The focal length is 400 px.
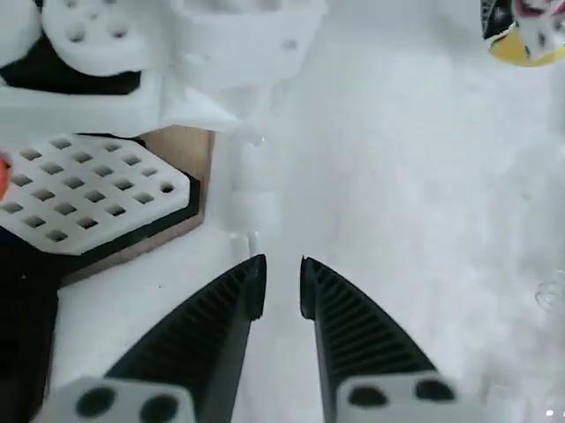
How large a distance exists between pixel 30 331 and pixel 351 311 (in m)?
0.136

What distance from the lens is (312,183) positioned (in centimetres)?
21.2

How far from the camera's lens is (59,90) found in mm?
128

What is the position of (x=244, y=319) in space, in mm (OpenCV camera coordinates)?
(-13, 31, 113)

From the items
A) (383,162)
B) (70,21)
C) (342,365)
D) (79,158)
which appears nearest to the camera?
(342,365)

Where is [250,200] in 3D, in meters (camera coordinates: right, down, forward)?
(-0.021, -0.006, 0.203)

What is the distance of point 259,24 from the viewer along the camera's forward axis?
0.405ft

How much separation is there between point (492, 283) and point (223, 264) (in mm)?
140

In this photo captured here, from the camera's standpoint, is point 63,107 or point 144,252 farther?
point 144,252

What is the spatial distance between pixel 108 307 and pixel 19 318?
3.3cm

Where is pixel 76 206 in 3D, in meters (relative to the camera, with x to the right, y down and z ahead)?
(-0.089, -0.002, 0.166)

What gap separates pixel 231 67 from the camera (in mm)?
140

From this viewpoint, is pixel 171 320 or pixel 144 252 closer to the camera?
pixel 171 320

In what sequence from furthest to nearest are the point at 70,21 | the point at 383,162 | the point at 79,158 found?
1. the point at 383,162
2. the point at 79,158
3. the point at 70,21

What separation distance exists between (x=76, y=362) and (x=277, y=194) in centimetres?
11.8

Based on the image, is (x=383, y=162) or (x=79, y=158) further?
(x=383, y=162)

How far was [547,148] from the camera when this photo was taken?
0.236 metres

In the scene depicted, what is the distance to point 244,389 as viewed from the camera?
0.179 meters

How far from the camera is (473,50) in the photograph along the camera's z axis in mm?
237

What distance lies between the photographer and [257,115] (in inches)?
8.45

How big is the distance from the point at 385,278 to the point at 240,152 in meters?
0.100

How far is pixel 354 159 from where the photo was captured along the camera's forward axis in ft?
0.708

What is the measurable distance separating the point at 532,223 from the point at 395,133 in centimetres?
9.2
